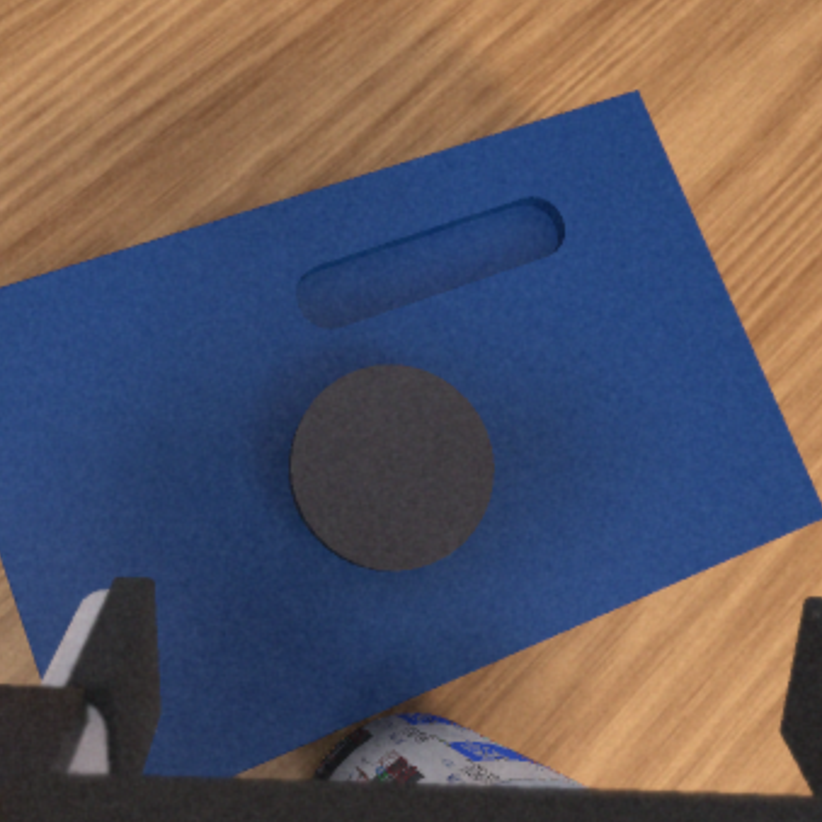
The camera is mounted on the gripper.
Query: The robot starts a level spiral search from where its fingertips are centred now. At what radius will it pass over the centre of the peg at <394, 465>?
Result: 0.04 m
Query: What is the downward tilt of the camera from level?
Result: 75 degrees
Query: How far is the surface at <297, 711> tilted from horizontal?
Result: 0 degrees
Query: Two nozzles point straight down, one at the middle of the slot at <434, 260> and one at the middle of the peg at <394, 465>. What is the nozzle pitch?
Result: 0.06 m
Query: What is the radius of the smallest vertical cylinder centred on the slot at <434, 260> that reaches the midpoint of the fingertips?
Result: 0.10 m
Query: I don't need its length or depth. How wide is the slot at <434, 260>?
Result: 0.02 m
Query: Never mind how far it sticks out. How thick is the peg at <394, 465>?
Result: 0.05 m
